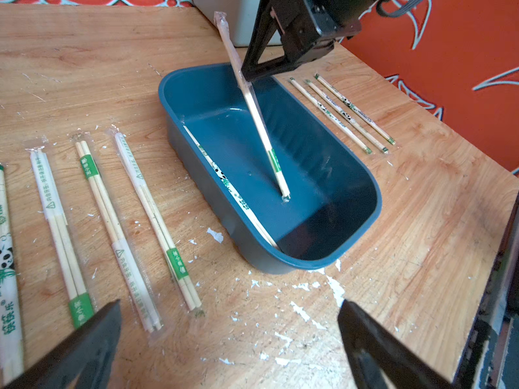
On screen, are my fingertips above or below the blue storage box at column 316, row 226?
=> below
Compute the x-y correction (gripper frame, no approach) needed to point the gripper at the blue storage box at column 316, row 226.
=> right: 0.106 metres; down: 0.066 metres
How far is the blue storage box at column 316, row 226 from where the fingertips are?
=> approximately 0.195 metres
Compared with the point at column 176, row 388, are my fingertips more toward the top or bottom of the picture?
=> top
